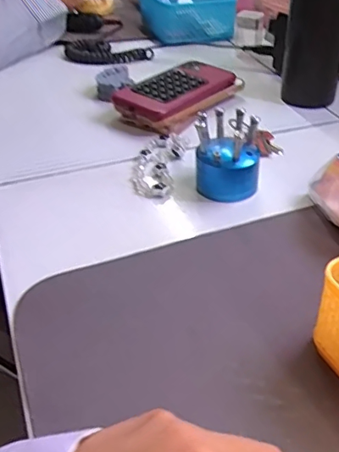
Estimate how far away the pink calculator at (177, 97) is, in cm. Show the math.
Edges: (123, 120), (236, 76)
True size ≈ 14.5 cm
Size in the image = √((236 - 123)² + (120 - 76)²) = 121 px
Focal length ≈ 500 px
Depth = focal length · true size / size in the image = 500 · 14.5 / 121 = 59.9 cm
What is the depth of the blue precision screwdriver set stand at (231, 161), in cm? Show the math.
Edges: (220, 109), (220, 202)
True size ≈ 8.5 cm
Size in the image = 202 - 109 = 93 px
Depth = focal length · true size / size in the image = 500 · 8.5 / 93 = 45.7 cm
